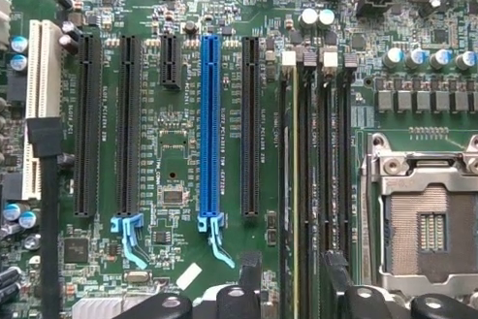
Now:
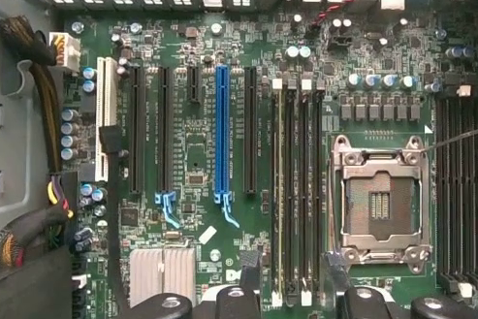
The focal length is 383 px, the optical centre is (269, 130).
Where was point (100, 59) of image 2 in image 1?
[34, 23]
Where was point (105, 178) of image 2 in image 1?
[37, 195]
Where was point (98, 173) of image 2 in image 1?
[27, 187]
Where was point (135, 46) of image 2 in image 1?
[89, 8]
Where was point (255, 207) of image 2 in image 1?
[257, 236]
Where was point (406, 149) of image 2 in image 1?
[468, 153]
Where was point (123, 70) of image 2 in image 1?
[68, 39]
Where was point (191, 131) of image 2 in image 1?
[166, 127]
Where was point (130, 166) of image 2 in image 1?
[76, 177]
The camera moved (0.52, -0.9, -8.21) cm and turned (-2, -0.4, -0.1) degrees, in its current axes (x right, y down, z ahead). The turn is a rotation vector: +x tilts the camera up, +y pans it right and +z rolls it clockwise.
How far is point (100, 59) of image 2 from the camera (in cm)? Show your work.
Match in image 1: (34, 23)
Lens distortion: small
Corrected for the turn = (34, 23) rotated by (2, 0.4, 0.1) degrees = (35, 9)
Shift in x = 35 - 100 = -65 px
Pixels from centre = 35 - 269 = -234 px
Depth = (focal length * move right - pixels from centre * move ahead) / shift = (383 * 0.52 - (-234) * (-8.21)) / (-65) = (199.16 - 1921.14) / (-65) = -1721.98 / (-65) = 26.5 cm
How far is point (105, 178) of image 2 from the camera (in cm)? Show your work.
Match in image 1: (37, 195)
Lens distortion: small
Corrected for the turn = (37, 195) rotated by (2, 0.4, 0.1) degrees = (42, 181)
Shift in x = 42 - 105 = -63 px
Pixels from centre = 42 - 269 = -227 px
Depth = (focal length * move right - pixels from centre * move ahead) / shift = (383 * 0.52 - (-227) * (-8.21)) / (-63) = (199.16 - 1863.67) / (-63) = -1664.51 / (-63) = 26.4 cm
